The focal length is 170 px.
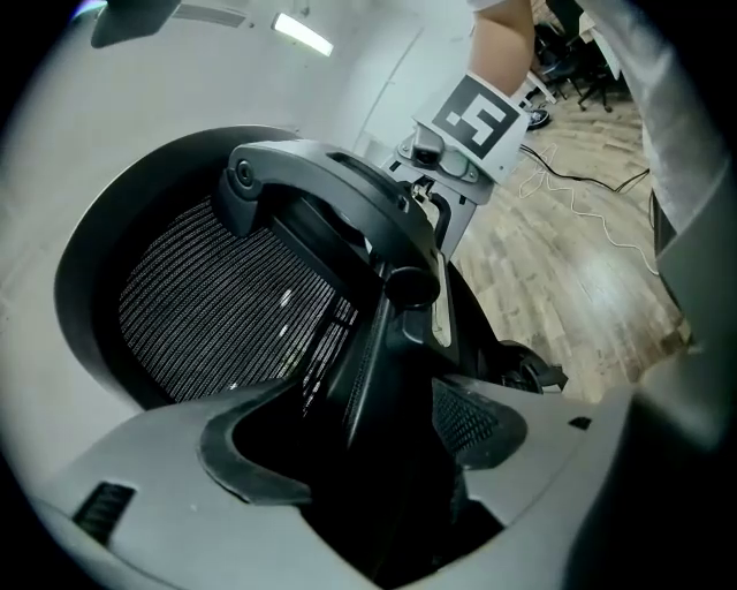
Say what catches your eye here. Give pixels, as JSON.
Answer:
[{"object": "mesh", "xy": [218, 311]}]

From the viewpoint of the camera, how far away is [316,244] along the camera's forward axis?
0.120m

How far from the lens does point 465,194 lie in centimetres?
14.5

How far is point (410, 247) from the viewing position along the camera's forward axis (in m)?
0.098

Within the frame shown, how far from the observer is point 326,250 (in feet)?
0.397

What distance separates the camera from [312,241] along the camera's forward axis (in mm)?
119

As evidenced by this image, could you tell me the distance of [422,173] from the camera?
0.475ft
